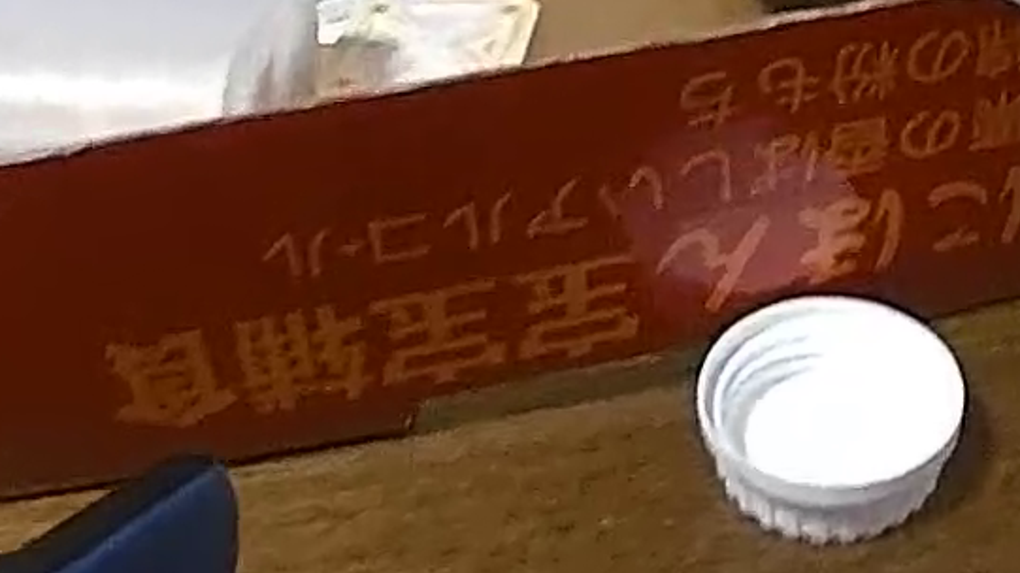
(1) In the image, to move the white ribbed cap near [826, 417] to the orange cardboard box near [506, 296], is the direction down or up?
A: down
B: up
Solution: B
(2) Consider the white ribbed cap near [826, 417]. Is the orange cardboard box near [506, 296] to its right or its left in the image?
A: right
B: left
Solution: B
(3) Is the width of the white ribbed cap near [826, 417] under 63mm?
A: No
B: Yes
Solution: B
